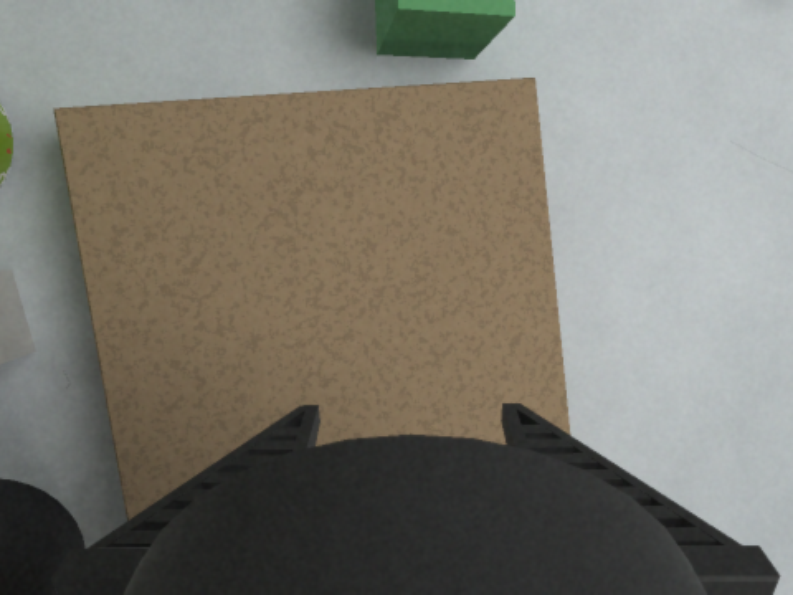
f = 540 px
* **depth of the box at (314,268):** 18.6 cm
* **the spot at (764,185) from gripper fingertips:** 22.1 cm
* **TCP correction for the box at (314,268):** left by 3.2 cm, up by 0.9 cm
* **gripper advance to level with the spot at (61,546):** 2.3 cm
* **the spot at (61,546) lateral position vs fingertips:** left by 11.4 cm
